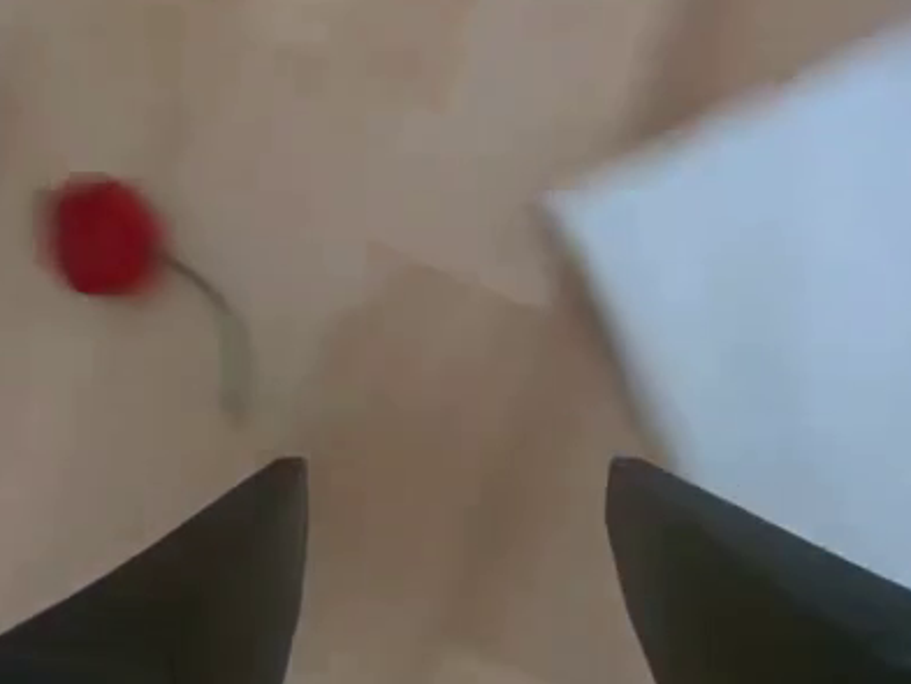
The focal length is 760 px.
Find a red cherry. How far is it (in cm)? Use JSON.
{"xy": [107, 233], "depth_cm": 15.8}
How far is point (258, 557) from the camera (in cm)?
7.8
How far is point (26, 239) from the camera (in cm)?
16.7
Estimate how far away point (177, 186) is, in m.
0.17
